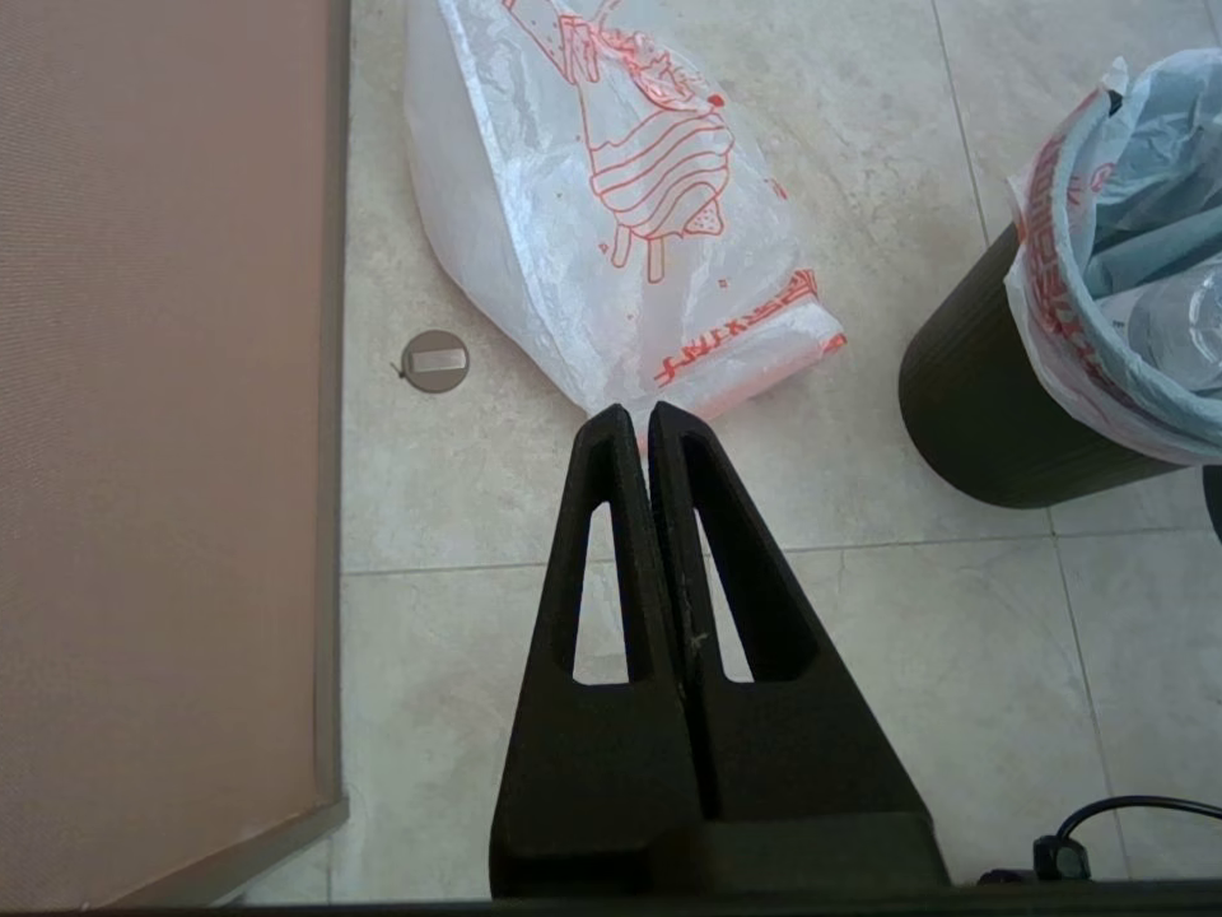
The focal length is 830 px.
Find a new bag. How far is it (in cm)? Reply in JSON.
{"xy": [624, 215], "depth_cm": 67.9}
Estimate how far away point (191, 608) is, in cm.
42.2
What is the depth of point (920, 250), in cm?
80.1
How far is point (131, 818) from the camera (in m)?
0.363
